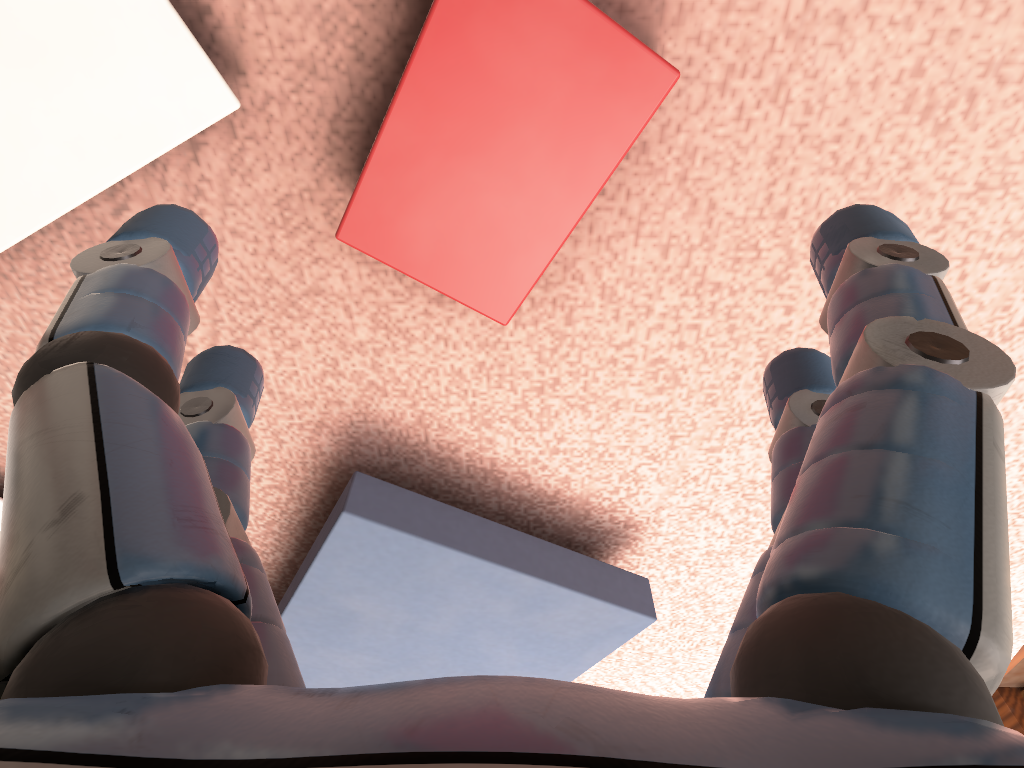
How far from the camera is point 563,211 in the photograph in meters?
0.24

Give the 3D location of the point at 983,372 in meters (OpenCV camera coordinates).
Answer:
(0.059, -0.001, 0.069)

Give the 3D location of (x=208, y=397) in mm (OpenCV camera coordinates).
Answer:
(-69, 3, 126)

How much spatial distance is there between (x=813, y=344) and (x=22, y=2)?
1.337ft

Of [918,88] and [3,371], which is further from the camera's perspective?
[3,371]

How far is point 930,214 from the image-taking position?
0.28 m

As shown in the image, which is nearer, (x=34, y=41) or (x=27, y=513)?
(x=27, y=513)

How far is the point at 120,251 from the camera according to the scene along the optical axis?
100 millimetres

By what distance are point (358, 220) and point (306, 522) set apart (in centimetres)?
28.6

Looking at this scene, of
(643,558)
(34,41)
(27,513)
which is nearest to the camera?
(27,513)

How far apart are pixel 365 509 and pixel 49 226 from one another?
0.23 metres

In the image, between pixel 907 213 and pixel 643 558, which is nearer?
pixel 907 213

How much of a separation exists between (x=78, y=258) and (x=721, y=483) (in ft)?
1.30

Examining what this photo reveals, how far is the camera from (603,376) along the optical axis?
1.138 ft

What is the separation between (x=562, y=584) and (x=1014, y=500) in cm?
34.8

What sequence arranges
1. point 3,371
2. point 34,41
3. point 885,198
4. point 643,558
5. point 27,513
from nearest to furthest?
1. point 27,513
2. point 34,41
3. point 885,198
4. point 3,371
5. point 643,558

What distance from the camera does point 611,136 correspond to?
218mm

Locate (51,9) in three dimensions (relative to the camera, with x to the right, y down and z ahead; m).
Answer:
(-0.179, -0.146, 0.214)

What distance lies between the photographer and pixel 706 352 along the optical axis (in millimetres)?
335

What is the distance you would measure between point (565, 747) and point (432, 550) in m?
0.34

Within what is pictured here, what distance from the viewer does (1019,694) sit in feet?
7.21

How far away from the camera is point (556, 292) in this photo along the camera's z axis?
311 mm

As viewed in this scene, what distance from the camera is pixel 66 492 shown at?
53mm
